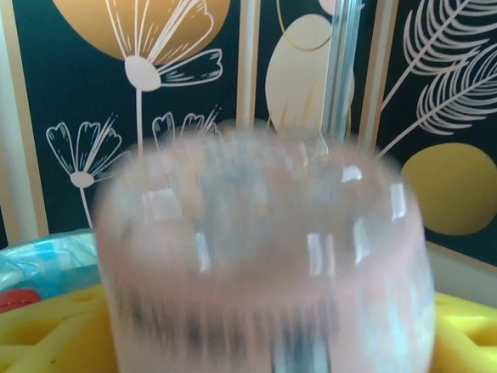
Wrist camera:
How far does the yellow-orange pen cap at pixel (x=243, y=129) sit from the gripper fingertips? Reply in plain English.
I can't see the yellow-orange pen cap here.

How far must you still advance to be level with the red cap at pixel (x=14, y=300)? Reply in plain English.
10.3 cm more.

